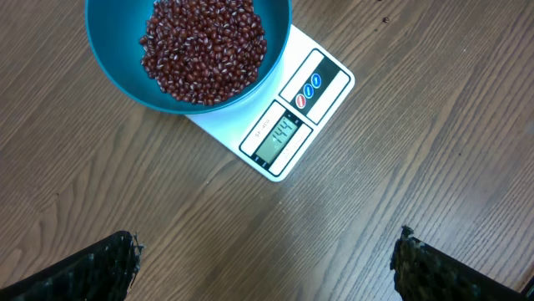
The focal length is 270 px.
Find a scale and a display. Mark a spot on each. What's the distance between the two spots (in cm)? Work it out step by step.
Scale: pixel (268, 128), depth ≈ 29.9 cm
Display: pixel (275, 142), depth ≈ 30.0 cm
Gap in the image plane ≈ 1.8 cm
Depth gap = 30.0 − 29.9 = 0.1 cm
Distance = √(gap in the image plane² + depth gap²) = √(1.8² + 0.1²) = 1.8 cm
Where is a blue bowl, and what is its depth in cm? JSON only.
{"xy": [115, 17], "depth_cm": 24.5}
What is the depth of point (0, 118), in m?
0.316
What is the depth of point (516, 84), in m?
0.323
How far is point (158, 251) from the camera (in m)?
0.312
